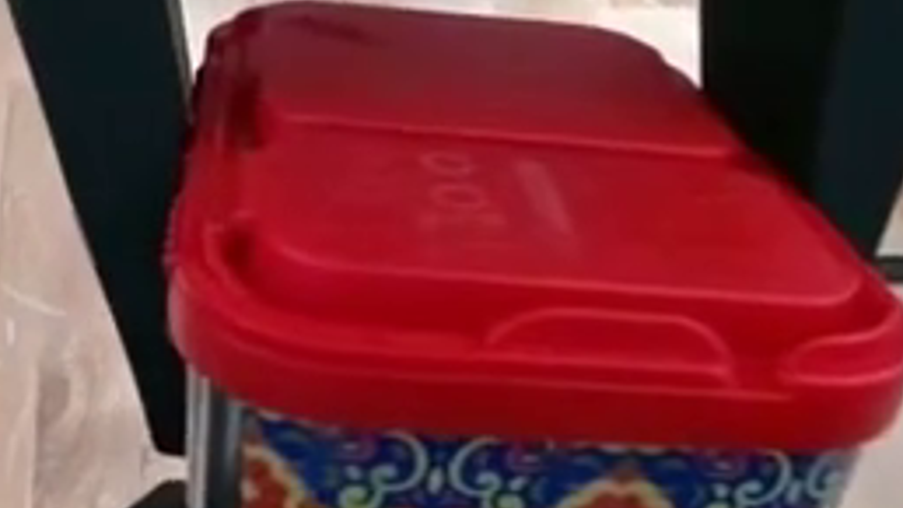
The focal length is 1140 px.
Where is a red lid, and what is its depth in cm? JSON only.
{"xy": [498, 254], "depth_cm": 6.9}
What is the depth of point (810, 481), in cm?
7.0
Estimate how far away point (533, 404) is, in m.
0.07
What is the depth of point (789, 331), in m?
0.07
